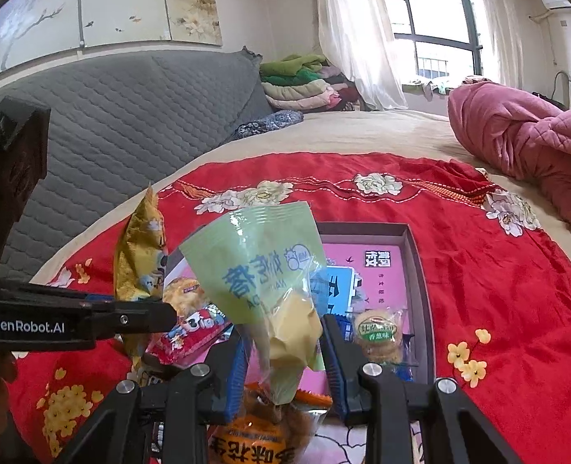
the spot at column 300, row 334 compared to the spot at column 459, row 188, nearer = the spot at column 300, row 334
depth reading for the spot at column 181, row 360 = 0.17 m
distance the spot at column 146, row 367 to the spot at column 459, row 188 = 0.54 m
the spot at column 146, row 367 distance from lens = 0.19 m
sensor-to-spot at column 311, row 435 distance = 0.12 m
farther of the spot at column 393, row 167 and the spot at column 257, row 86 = the spot at column 257, row 86
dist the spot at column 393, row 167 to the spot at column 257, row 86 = 1.44 m
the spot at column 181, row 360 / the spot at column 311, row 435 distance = 0.12 m
